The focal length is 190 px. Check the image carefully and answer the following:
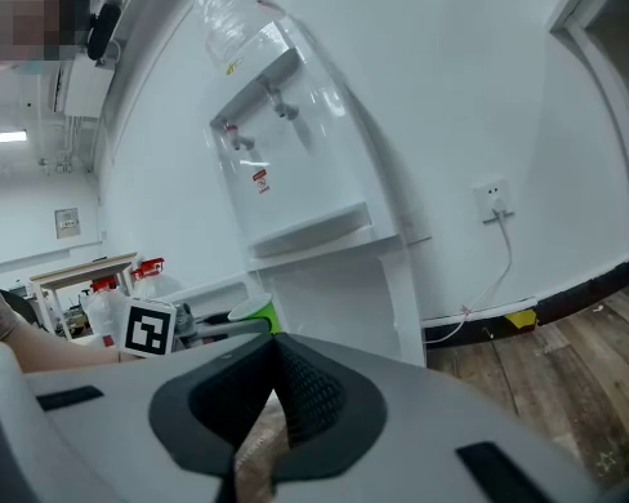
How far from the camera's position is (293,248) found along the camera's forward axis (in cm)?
31.3

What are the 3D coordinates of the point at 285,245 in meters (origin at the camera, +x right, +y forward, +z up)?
(-0.046, 0.309, 0.009)

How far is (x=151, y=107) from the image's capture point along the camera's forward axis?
921 millimetres

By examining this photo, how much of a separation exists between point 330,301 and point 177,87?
56.34 inches

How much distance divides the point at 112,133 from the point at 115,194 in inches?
33.57

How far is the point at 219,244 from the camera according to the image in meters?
0.825

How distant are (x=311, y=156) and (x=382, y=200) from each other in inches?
5.48

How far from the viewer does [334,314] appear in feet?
1.821

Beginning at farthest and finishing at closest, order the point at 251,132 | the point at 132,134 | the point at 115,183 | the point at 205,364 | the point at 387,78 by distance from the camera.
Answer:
the point at 115,183 > the point at 132,134 > the point at 387,78 > the point at 251,132 > the point at 205,364

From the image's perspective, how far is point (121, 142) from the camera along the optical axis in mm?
1297

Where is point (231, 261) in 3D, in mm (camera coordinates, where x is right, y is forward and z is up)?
(-368, 814, -47)

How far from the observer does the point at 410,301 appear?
30.7 cm

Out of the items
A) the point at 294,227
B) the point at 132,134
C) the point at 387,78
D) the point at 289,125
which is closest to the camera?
the point at 294,227

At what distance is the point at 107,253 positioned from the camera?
7.893 ft

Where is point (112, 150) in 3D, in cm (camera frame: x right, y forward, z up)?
(-254.5, 148.4, 129.5)

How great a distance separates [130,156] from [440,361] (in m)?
2.496

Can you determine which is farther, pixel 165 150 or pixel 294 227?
pixel 165 150

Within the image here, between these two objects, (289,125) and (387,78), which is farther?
(387,78)

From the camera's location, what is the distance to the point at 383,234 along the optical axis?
26.1cm

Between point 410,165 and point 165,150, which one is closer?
point 410,165

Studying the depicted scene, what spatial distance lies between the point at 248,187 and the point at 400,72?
0.517 meters

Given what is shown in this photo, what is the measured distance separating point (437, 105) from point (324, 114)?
35.9 cm

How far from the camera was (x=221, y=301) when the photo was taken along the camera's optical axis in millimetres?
416
